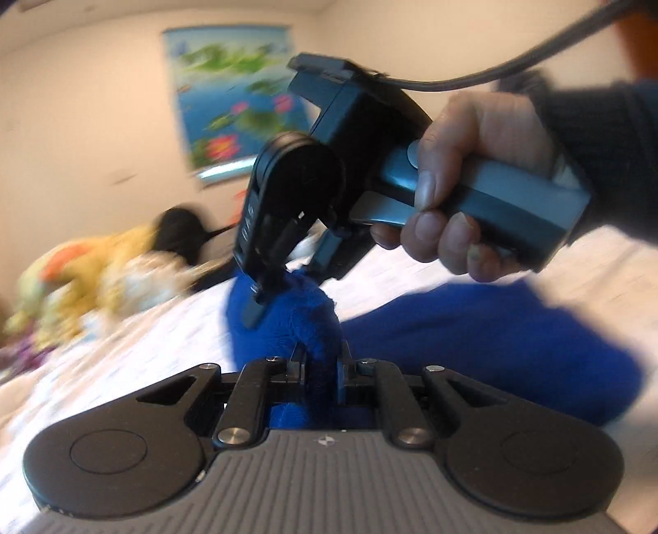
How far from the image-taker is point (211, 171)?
215.9 cm

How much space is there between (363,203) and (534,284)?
29.0 cm

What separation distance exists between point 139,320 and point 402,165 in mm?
651

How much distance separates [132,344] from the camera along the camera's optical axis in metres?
0.491

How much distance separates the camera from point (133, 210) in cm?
185.6

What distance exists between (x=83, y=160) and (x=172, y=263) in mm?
1657

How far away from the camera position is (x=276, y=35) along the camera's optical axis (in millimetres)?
2218

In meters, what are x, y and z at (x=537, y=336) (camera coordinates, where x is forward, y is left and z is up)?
(0.233, -0.200, -0.057)

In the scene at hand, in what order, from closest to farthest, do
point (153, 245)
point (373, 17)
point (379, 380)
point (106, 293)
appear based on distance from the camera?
1. point (379, 380)
2. point (106, 293)
3. point (153, 245)
4. point (373, 17)

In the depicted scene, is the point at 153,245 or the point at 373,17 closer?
the point at 153,245

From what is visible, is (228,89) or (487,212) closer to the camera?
(487,212)

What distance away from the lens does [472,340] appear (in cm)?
25.9

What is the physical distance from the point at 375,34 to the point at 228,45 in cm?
132.0

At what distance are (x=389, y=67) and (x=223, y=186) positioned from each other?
1.786 m

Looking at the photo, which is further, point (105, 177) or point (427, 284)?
point (105, 177)

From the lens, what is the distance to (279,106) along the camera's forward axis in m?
2.375

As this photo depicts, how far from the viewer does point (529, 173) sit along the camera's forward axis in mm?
108

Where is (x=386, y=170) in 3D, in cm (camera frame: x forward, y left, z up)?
(15.8, -3.4, 5.7)

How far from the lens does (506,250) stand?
12.1cm

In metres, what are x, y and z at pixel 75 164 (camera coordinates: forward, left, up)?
(1.529, 1.766, 0.787)

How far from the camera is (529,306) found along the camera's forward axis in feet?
0.916

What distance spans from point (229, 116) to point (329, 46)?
1.409m

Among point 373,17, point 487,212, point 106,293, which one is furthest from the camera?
point 373,17
